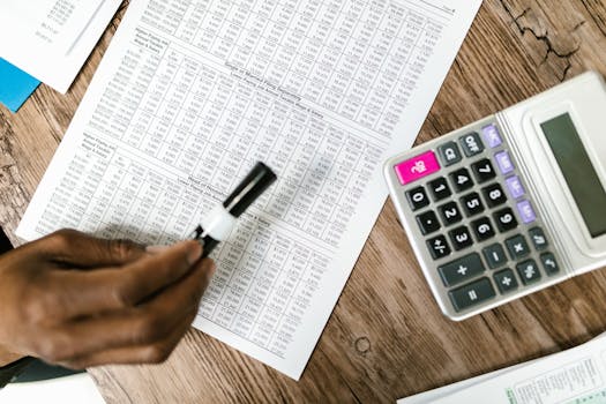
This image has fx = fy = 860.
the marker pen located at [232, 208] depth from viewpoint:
525 mm
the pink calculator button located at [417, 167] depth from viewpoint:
541 mm
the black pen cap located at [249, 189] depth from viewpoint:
522 mm
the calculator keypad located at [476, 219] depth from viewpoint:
536 mm
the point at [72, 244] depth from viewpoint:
539 mm
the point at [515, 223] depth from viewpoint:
534 mm
